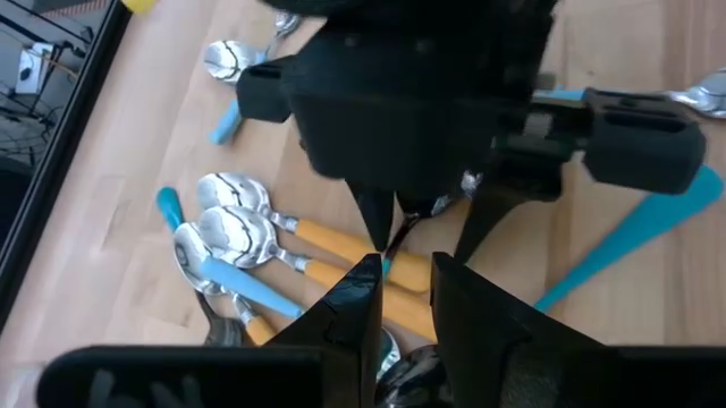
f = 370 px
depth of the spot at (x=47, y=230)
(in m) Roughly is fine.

0.40 m

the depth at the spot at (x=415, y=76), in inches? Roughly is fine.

3 in

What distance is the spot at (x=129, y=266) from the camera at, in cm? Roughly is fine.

32 cm

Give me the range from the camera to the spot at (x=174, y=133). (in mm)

351 mm

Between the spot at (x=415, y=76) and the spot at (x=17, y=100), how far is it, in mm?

3206 mm

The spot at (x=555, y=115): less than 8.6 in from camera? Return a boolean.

true

